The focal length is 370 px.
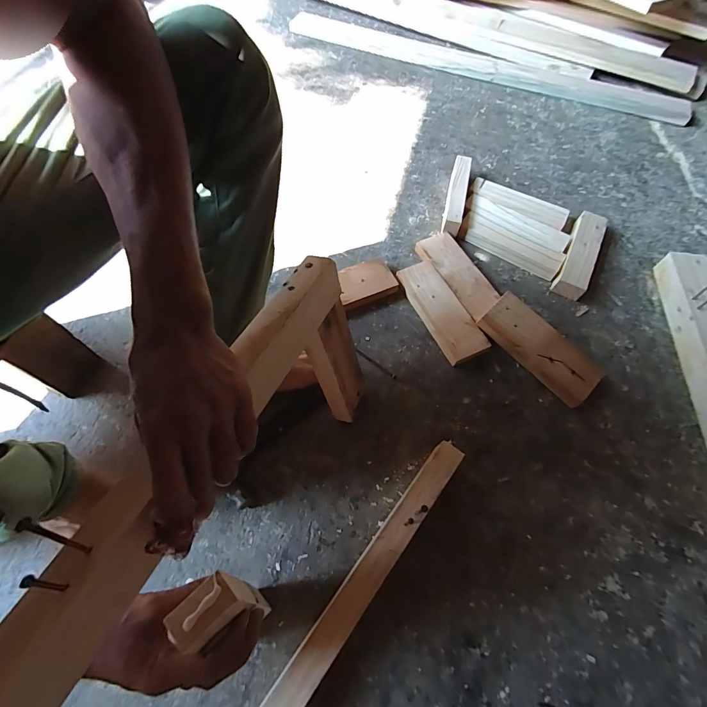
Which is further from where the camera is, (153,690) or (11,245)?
(11,245)

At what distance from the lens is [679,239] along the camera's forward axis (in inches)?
30.78

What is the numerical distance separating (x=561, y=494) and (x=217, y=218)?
1.912ft

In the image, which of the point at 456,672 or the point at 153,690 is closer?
the point at 153,690

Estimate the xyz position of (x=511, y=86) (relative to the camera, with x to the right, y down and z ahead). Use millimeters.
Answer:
(441, -747, 1021)

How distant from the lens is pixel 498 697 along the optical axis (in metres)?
0.425

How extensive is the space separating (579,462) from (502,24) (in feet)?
4.154

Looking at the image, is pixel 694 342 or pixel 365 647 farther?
pixel 694 342

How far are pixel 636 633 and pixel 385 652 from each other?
0.319 meters

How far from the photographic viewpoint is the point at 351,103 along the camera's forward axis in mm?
981

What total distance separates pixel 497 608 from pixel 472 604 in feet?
0.106

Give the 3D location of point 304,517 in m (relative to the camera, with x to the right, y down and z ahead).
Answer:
(-0.067, 0.225, 0.502)

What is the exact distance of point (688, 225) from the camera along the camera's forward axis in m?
0.804

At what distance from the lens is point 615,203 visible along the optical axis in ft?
2.694

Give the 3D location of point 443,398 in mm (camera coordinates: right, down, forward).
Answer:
(145, 72, 588)

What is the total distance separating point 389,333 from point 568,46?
110.7 cm

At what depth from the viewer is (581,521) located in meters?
0.513

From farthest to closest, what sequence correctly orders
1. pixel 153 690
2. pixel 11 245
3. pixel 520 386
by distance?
pixel 520 386, pixel 11 245, pixel 153 690

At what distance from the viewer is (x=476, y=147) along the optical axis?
2.928 feet

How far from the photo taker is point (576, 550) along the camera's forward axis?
1.636 feet

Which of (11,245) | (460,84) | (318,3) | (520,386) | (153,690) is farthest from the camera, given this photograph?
(318,3)

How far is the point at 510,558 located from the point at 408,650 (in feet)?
0.570

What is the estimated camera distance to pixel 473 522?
20.01 inches
